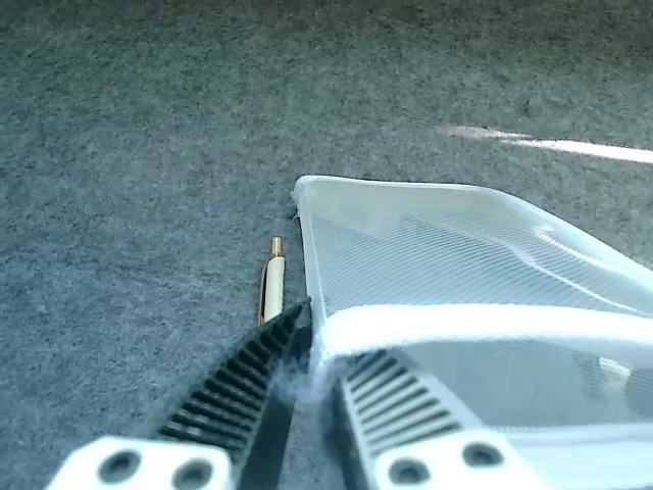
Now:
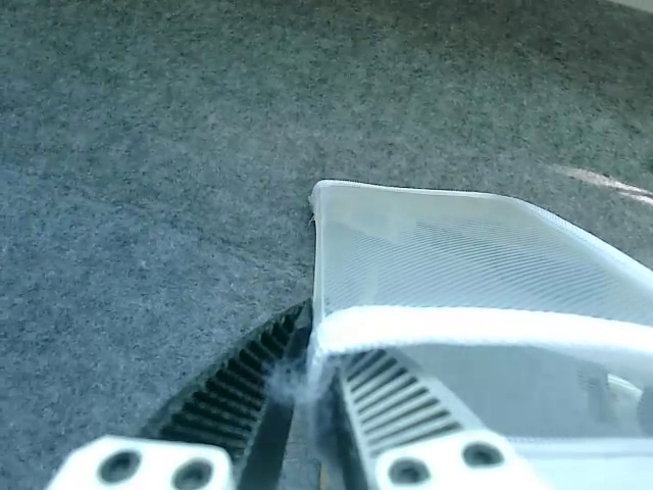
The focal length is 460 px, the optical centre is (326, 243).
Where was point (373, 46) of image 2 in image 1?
[243, 45]
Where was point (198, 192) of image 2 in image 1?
[88, 224]
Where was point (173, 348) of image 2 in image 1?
[88, 386]
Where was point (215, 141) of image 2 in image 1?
[98, 169]
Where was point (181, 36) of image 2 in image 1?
[45, 71]
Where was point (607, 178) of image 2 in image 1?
[486, 130]
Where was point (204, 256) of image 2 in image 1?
[105, 287]
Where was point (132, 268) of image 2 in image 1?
[31, 316]
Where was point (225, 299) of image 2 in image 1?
[134, 325]
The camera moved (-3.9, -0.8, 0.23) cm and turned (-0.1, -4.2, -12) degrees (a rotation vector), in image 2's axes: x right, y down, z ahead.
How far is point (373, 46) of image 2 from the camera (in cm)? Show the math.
In image 1: (243, 45)
Lens distortion: small
Without the rotation = (243, 45) rotated by (0.1, 4.2, 12) degrees = (320, 36)
Disparity in x = 320 - 373 = -53 px
Pixels from centre = 320 - 326 = -6 px
Depth = (focal length · move right - pixels from centre · move ahead) / disparity = (460 · (-3.9) - (-6) · 0.23) / (-53) = (-1794 - (-1.38)) / (-53) = -1792.62 / (-53) = 33.8 cm
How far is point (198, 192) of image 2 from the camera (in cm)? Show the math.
In image 1: (88, 224)
Lens distortion: small
Without the rotation = (88, 224) rotated by (0.1, 4.2, 12) degrees = (138, 180)
Disparity in x = 138 - 198 = -60 px
Pixels from centre = 138 - 326 = -188 px
Depth = (focal length · move right - pixels from centre · move ahead) / disparity = (460 · (-3.9) - (-188) · 0.23) / (-60) = (-1794 - (-43.24)) / (-60) = -1750.76 / (-60) = 29.2 cm
